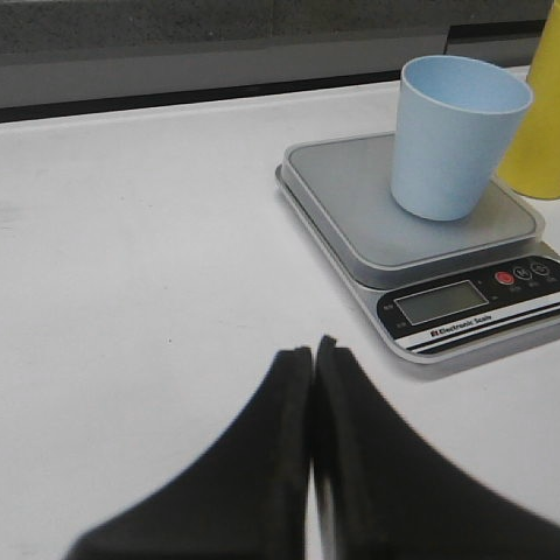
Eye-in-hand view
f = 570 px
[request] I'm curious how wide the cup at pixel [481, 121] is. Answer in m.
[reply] around 0.065 meters
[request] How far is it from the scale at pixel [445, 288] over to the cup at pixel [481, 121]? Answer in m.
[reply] around 0.100 meters
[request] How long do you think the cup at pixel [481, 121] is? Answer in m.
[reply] around 0.100 meters
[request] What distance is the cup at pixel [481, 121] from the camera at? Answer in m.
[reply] around 0.309 meters
